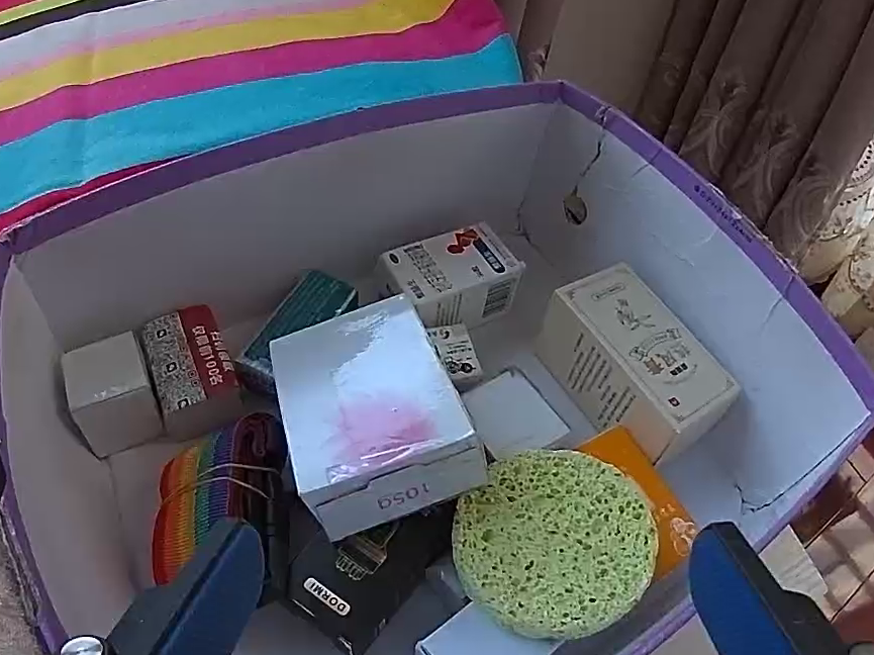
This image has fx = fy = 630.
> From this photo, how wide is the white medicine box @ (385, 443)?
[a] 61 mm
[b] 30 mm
[a] 61 mm
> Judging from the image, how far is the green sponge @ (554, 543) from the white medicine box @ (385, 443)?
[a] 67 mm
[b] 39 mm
[a] 67 mm
